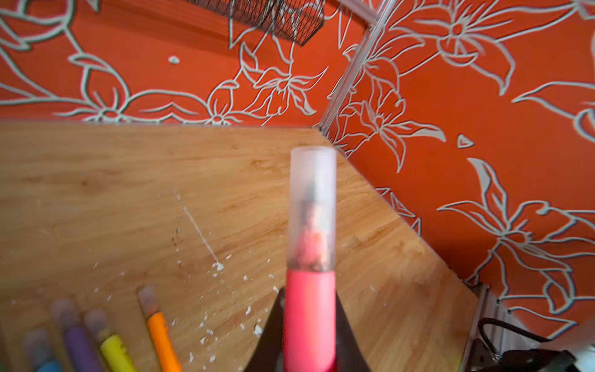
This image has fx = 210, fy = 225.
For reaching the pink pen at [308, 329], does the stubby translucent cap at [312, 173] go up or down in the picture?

Down

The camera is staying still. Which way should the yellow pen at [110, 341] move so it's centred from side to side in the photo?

Right

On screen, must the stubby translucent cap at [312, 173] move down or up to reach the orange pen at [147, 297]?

Down

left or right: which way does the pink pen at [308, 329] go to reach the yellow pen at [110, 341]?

Left

